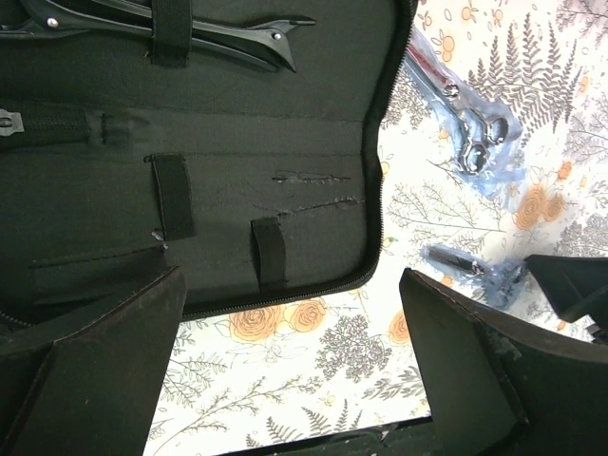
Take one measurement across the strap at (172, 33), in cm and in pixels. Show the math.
True span ≈ 1.5 cm
Edge pixels: (153, 33), (191, 33)
Span in pixels = 191 - 153 = 38 px
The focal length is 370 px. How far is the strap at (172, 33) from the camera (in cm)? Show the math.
Depth = focal length * true span / span in pixels = 370 * 1.5 / 38 = 14.6 cm
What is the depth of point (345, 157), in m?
0.235
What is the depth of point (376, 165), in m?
0.240
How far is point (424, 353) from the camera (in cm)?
12.4
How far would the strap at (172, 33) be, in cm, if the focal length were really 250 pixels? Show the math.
Depth = focal length * true span / span in pixels = 250 * 1.5 / 38 = 9.9 cm
